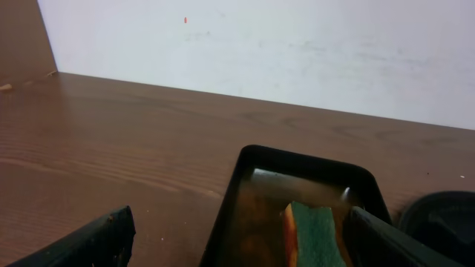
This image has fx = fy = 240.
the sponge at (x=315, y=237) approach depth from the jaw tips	10cm
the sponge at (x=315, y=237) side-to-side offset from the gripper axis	Right 8cm
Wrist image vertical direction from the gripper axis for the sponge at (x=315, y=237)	Down
